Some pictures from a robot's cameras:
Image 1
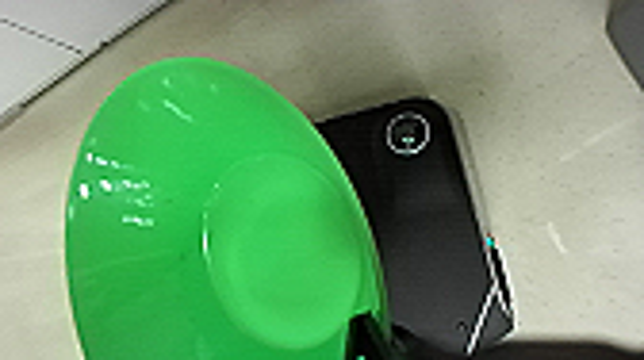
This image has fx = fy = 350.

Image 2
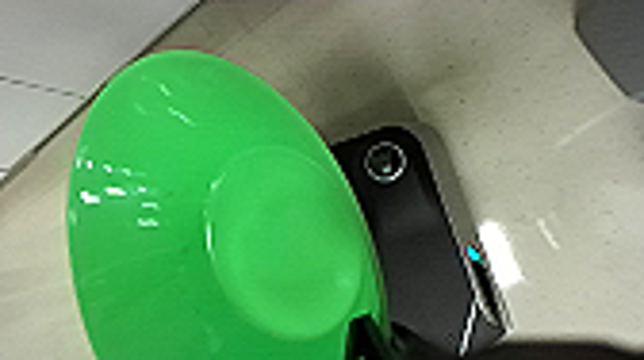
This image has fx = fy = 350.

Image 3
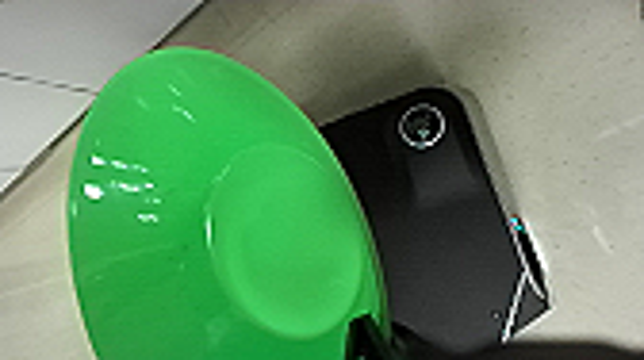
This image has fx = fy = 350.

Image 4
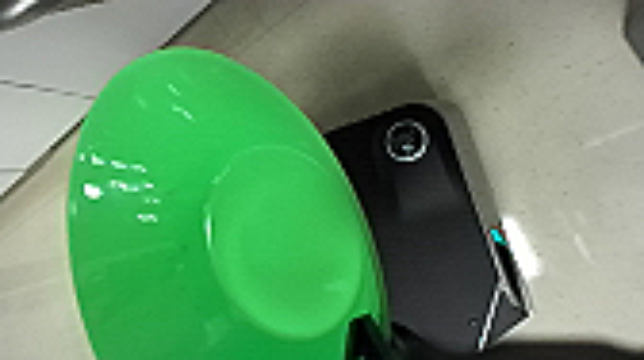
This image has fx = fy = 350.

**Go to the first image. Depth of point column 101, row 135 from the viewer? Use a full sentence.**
Looking through the camera, point column 101, row 135 is about 19 centimeters away.

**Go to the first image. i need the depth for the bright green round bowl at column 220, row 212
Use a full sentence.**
The bright green round bowl at column 220, row 212 is at a depth of 20 centimeters.

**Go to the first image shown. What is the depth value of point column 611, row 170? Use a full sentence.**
Point column 611, row 170 sits 62 centimeters from the camera.

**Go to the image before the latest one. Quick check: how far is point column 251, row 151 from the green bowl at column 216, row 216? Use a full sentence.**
The 3D distance between point column 251, row 151 and the green bowl at column 216, row 216 comes to 4 centimeters.

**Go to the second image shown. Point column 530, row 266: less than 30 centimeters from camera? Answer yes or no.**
No.

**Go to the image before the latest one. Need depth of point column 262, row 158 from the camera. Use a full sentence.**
Measured from the camera, point column 262, row 158 is 19 centimeters away.

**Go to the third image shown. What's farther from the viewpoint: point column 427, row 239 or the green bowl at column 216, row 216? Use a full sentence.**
Of point column 427, row 239 and the green bowl at column 216, row 216, the one farther from the camera is point column 427, row 239.

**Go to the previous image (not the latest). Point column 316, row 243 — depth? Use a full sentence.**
The distance between the lens and point column 316, row 243 is 18 centimeters.

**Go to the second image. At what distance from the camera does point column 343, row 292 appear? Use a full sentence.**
The z-distance from the camera to point column 343, row 292 is 18 centimeters.

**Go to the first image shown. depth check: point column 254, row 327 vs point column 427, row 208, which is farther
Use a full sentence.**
From the camera's viewpoint, the farther of point column 254, row 327 and point column 427, row 208 is point column 427, row 208.

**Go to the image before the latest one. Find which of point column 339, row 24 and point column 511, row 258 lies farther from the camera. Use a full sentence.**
Comparing how far point column 339, row 24 and point column 511, row 258 are from the camera, the farther is point column 339, row 24.

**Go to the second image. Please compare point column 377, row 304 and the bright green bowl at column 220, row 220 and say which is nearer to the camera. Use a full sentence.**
Of point column 377, row 304 and the bright green bowl at column 220, row 220, the one in front from the camera's view is point column 377, row 304.

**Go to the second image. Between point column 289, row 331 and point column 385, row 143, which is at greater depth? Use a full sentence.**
Between point column 289, row 331 and point column 385, row 143, the greater distance from the camera belongs to point column 385, row 143.

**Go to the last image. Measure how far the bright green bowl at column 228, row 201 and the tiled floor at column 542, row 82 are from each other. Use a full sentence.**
The vector from the bright green bowl at column 228, row 201 to the tiled floor at column 542, row 82 has a length of 68 centimeters.

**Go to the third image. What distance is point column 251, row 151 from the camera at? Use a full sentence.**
Looking through the camera, point column 251, row 151 is about 19 centimeters away.

